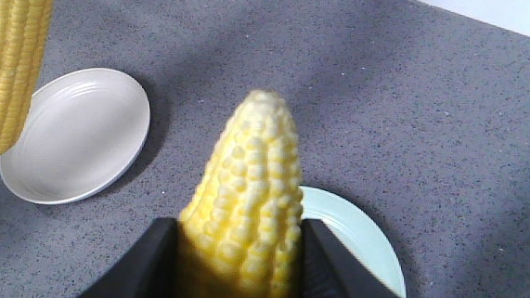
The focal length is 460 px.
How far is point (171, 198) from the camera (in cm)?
51.1
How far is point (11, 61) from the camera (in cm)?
23.0
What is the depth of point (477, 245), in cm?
41.6
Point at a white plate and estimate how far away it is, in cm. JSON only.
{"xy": [86, 126], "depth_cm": 57.4}
